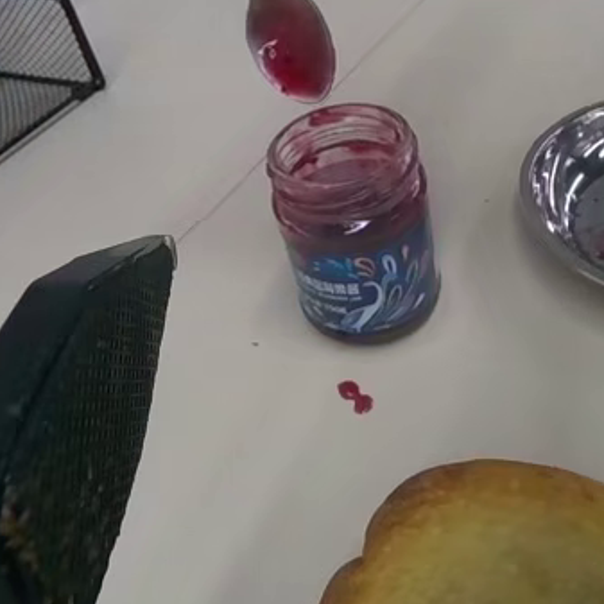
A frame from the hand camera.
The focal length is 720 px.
The jam jar at pixel [346, 172] width?
Somewhere near 51mm.
depth of the jam jar at pixel [346, 172]
Roughly 250mm.
I need the length of the jam jar at pixel [346, 172].
About 88mm.
